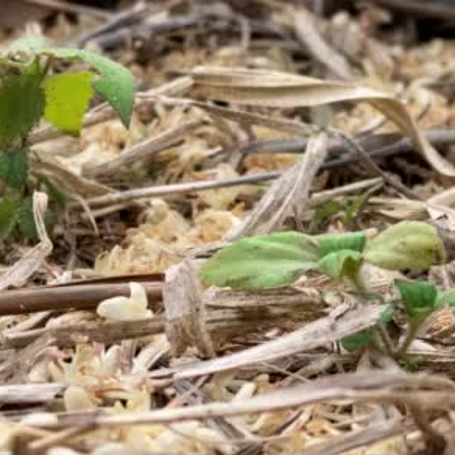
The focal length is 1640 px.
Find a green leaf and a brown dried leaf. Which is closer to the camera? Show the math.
Green leaf: pixel (262, 261), depth ≈ 49.4 cm
Brown dried leaf: pixel (310, 95), depth ≈ 67.9 cm
Comparison: 49.4 < 67.9
Closer to the camera: green leaf
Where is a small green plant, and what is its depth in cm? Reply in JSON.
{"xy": [346, 265], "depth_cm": 48.7}
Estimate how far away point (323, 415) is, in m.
0.473
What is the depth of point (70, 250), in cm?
61.1
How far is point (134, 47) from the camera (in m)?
0.935
